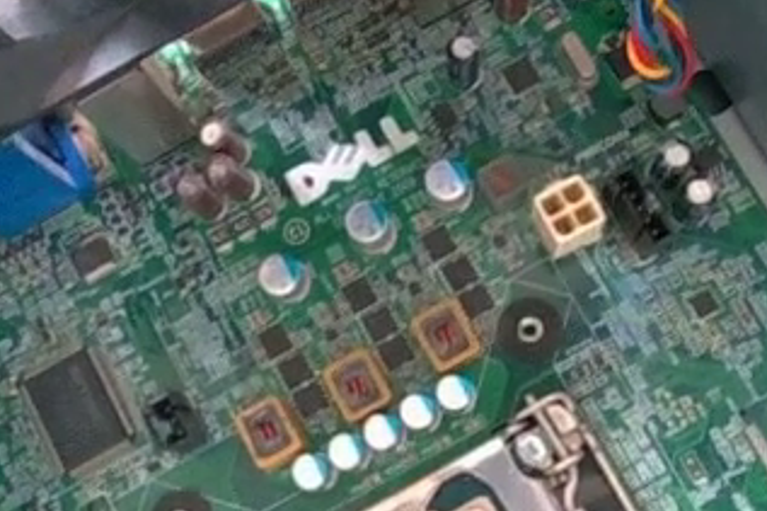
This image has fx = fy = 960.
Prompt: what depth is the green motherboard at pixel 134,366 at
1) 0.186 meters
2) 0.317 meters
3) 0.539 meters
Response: 1

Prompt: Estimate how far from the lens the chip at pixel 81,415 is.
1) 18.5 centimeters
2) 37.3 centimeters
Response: 1

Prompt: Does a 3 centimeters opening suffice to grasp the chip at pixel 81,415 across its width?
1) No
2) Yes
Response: 2

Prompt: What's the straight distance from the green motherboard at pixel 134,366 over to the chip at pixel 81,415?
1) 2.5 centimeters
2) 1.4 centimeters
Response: 2

